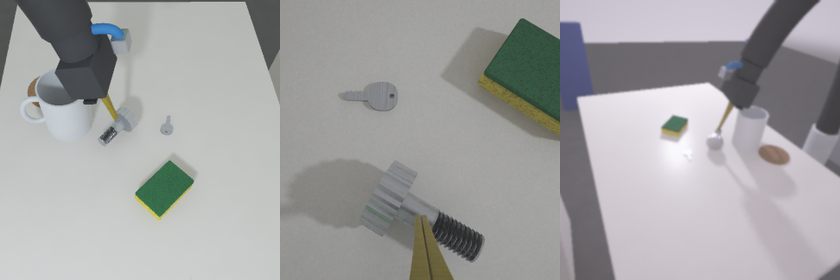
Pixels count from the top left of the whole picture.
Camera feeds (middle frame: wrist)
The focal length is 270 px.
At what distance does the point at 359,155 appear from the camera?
0.21 meters

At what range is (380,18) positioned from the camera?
0.23m

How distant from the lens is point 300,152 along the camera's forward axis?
0.20 m

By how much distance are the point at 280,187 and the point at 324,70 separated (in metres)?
0.10

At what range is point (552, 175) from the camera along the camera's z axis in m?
0.22

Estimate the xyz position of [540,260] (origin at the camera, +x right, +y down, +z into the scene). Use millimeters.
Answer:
(89, 88, 201)

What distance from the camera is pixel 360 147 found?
20.9 cm

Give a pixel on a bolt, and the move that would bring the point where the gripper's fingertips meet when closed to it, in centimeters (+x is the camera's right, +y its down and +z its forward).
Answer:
(412, 206), offset (-0.5, -0.3, 1.9)

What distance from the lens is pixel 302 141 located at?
20.6 centimetres

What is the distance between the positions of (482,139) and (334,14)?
0.555ft

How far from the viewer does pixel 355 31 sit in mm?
231

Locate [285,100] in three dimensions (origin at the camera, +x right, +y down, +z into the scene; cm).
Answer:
(-11.1, -3.2, 21.2)

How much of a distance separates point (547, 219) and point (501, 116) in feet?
0.28

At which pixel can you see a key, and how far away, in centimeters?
(376, 96), 21.5 centimeters

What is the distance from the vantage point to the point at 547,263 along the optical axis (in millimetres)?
201

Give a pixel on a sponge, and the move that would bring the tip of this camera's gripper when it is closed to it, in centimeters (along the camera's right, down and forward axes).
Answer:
(542, 80), offset (9.2, -9.1, 5.5)

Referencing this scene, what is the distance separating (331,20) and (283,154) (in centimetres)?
12.4
